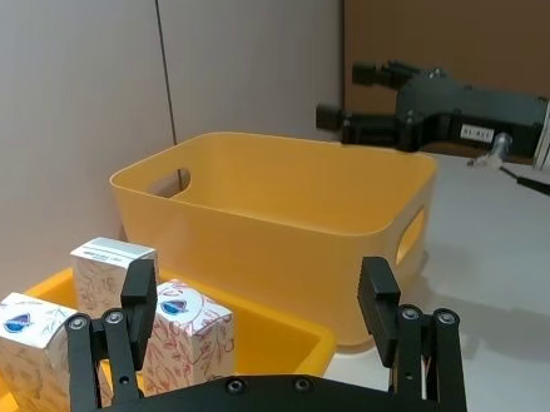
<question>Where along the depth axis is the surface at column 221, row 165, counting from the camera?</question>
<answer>About 65 cm.</answer>
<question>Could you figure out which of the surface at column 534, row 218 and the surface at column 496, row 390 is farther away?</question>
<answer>The surface at column 534, row 218.</answer>
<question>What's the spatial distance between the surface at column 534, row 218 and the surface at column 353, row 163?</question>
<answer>About 26 cm.</answer>
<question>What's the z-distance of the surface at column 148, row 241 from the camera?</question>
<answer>About 50 cm.</answer>
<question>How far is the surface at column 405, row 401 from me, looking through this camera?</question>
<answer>About 14 cm.</answer>
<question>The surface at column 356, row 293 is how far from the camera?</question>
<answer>About 40 cm.</answer>
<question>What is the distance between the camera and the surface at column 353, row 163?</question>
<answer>About 57 cm.</answer>
